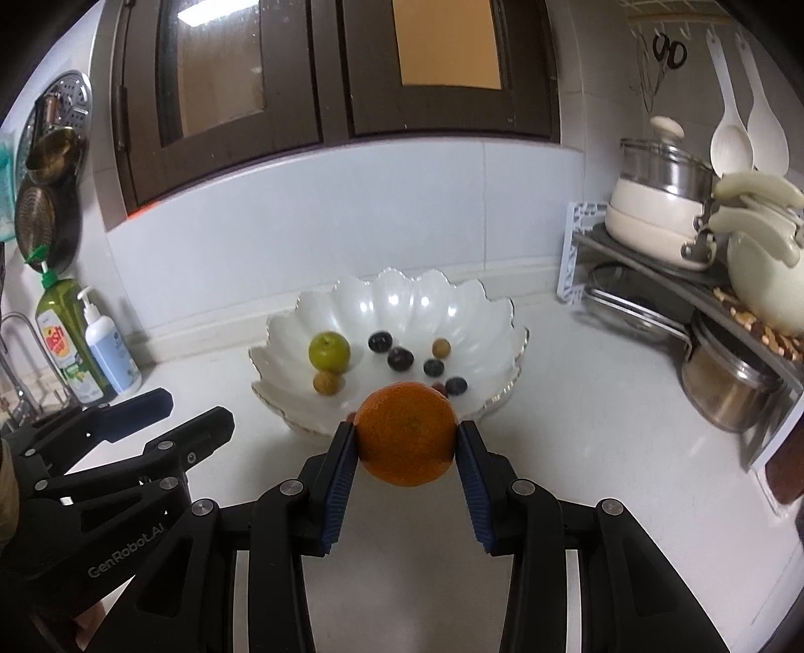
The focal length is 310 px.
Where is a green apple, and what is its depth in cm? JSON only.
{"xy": [327, 350], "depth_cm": 32.8}
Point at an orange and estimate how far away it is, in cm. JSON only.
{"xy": [406, 422], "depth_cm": 11.4}
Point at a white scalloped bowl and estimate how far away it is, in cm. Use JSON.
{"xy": [422, 309], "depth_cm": 41.2}
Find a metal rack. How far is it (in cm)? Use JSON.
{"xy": [584, 216], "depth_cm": 36.6}
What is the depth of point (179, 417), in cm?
31.6
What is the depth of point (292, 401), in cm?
28.7
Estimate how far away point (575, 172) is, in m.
0.391
